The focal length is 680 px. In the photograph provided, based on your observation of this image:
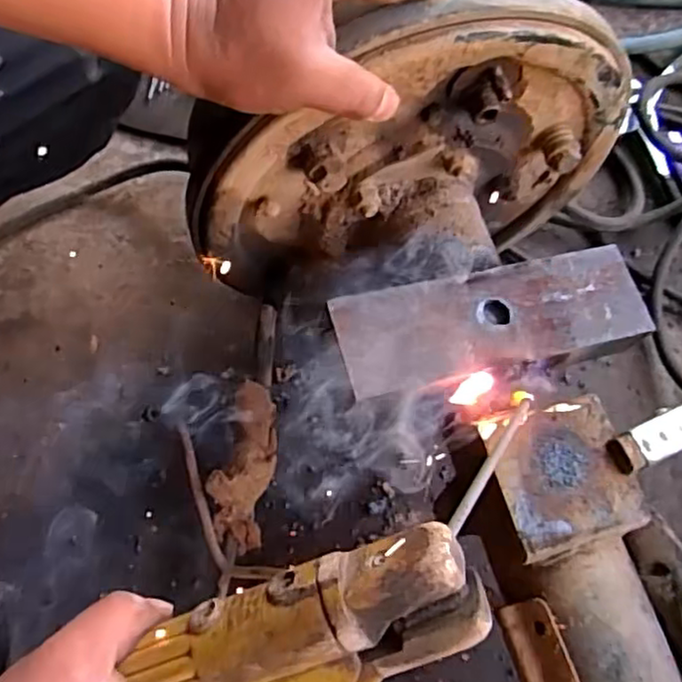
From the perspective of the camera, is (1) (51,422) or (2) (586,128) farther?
(1) (51,422)

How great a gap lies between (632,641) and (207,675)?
215 millimetres

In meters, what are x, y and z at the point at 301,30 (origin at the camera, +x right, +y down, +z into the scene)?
(-0.019, -0.146, 0.319)

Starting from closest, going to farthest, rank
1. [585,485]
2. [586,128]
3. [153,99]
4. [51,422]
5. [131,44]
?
[131,44] < [585,485] < [586,128] < [51,422] < [153,99]

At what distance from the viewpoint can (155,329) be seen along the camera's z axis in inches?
24.25

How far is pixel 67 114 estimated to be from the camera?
19.43 inches

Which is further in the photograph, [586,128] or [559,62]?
[586,128]

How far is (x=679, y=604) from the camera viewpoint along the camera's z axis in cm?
37.0

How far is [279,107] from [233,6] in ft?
0.161

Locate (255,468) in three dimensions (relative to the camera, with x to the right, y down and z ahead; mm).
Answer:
(-63, 93, 495)

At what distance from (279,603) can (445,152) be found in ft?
0.919

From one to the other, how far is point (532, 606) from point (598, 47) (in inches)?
12.34

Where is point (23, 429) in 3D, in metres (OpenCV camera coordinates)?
(-0.271, 0.075, 0.579)

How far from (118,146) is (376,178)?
1.227 feet

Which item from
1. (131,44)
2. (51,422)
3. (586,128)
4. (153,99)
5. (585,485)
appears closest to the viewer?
(131,44)

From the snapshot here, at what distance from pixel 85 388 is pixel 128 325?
6.8 centimetres

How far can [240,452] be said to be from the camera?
502mm

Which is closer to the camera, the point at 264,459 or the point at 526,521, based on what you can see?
the point at 526,521

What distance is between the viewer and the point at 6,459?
1.877ft

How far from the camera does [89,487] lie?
56.5 centimetres

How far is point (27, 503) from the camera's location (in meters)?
0.560

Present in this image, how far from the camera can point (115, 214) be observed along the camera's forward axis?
66.6cm

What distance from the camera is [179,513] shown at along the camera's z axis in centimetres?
55.2
